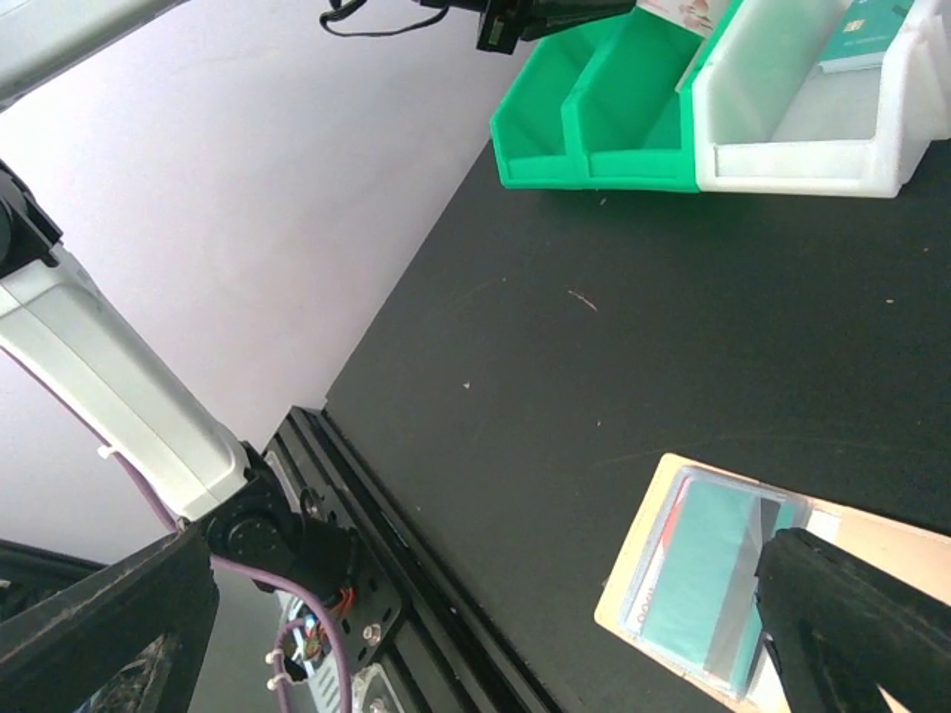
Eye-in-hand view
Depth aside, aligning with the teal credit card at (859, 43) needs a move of 24.1 centimetres right and 9.2 centimetres up.
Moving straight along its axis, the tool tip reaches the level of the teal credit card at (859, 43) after 35.3 centimetres.
